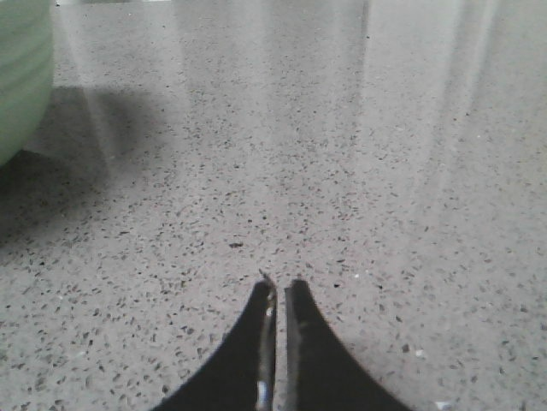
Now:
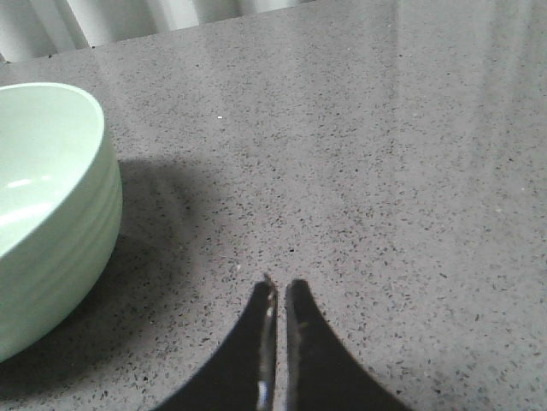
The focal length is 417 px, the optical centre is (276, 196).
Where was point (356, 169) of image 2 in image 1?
[315, 111]
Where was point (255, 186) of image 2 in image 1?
[207, 116]
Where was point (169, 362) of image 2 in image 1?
[75, 250]
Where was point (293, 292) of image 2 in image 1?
on the gripper
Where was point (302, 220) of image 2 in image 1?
[252, 144]
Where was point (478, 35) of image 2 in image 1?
[442, 30]
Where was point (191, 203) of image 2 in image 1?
[133, 124]
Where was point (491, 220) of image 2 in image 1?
[446, 155]
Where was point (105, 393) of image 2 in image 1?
out of view
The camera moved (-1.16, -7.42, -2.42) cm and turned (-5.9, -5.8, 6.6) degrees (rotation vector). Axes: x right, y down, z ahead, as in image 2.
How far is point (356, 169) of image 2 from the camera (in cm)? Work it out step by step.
Match in image 1: (315, 111)
Lens distortion: small
With the camera's turn undone = (315, 111) rotated by (5.9, 5.8, -6.6) degrees = (347, 57)
Shift in y = 57 - 169 = -112 px
Pixels from centre = 57 - 196 = -139 px
Depth = (focal length * move down - pixels from centre * move ahead) / shift = (417 * (-7.42) - (-139) * (-2.42)) / (-112) = (-3094.14 - 336.38) / (-112) = -3430.52 / (-112) = 30.6 cm
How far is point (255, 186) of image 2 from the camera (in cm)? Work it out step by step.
Match in image 1: (207, 116)
Lens distortion: small
With the camera's turn undone = (207, 116) rotated by (5.9, 5.8, -6.6) degrees = (237, 78)
Shift in y = 78 - 186 = -108 px
Pixels from centre = 78 - 196 = -118 px
Depth = (focal length * move down - pixels from centre * move ahead) / shift = (417 * (-7.42) - (-118) * (-2.42)) / (-108) = (-3094.14 - 285.56) / (-108) = -3379.7 / (-108) = 31.3 cm
